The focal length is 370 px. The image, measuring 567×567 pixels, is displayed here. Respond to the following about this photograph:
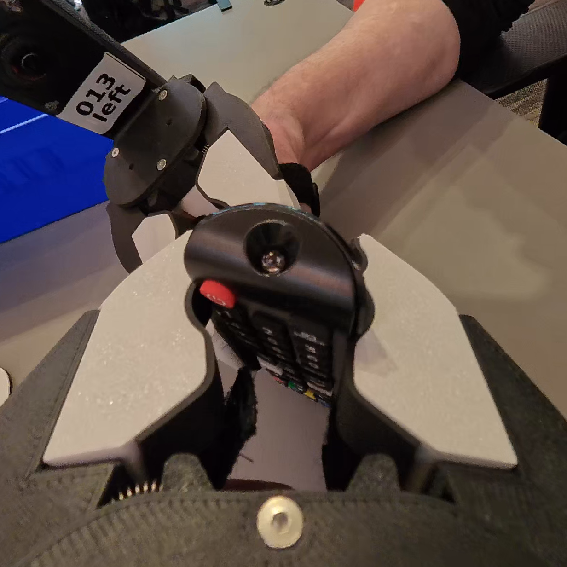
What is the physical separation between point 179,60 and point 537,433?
589 mm

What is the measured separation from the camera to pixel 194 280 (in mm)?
87

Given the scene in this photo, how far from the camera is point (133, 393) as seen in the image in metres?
0.071

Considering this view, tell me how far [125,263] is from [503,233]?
0.824 ft

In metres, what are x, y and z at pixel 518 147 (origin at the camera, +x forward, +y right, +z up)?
(0.304, 0.194, 0.114)

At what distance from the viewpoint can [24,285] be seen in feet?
1.089

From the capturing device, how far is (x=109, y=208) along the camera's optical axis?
0.198 meters

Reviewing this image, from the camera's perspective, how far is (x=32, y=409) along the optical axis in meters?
0.068

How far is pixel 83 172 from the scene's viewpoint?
1.105 feet

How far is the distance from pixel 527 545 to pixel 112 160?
0.724 ft

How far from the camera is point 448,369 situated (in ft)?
0.250

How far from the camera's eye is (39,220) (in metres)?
0.362

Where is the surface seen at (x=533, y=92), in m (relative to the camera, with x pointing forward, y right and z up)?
(1.448, 0.992, 0.765)

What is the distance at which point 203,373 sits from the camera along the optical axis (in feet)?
0.247

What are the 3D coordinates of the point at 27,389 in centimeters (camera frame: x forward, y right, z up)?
(7.2, -4.9, -2.0)

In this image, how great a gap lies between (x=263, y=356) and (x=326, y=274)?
0.163 feet
